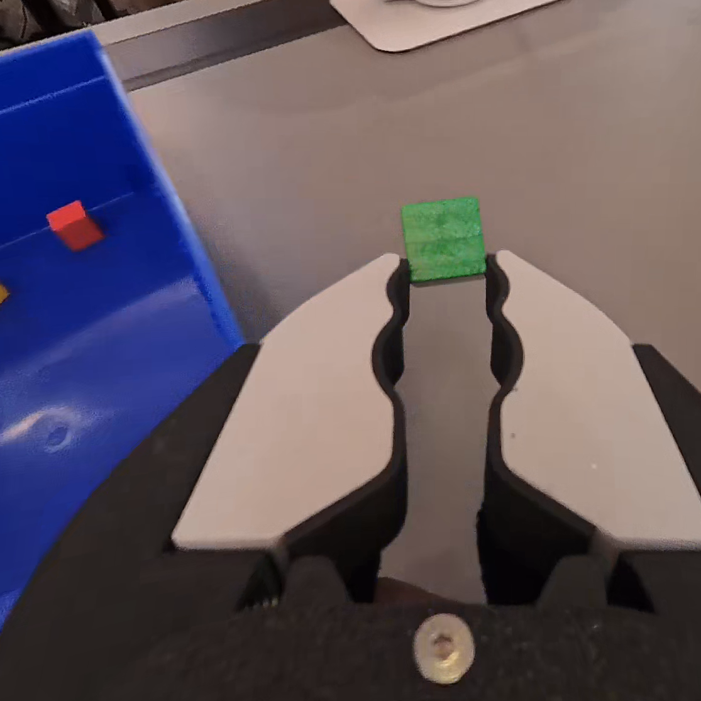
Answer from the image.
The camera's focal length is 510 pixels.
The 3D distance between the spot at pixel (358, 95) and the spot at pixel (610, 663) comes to 44.2 cm.
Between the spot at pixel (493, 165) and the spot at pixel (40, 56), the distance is 28.0 cm.
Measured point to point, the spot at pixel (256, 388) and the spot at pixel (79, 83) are 33.5 cm apart.
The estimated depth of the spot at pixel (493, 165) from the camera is 32.8 cm.
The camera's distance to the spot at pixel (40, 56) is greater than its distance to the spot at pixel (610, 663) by 27.3 cm.
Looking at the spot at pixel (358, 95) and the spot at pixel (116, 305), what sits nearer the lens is the spot at pixel (116, 305).
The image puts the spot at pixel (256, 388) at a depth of 9.1 cm.
